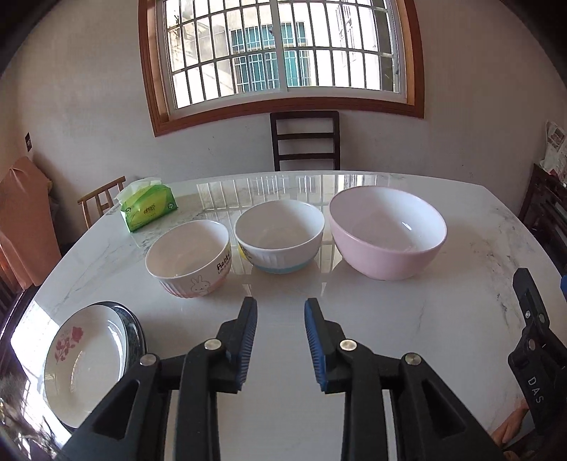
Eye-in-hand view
the green tissue pack located at x=149, y=209 distance from lens: 0.425 m
measured depth of the dark plate located at x=136, y=328: 0.191 m
distance camera to the larger pink bowl located at x=388, y=236: 0.287 m
the light wooden chair located at x=101, y=202 distance from viewpoint: 1.133 m
the white marble table located at x=443, y=319 distance to camera: 0.192 m
nearest pick (the dark chair located at x=304, y=136, the surface at x=402, y=187): the surface at x=402, y=187
distance the green tissue pack located at x=149, y=209 to the dark chair located at x=304, y=136: 0.842 m
the white rabbit bowl located at x=190, y=257 camera depth: 0.297 m
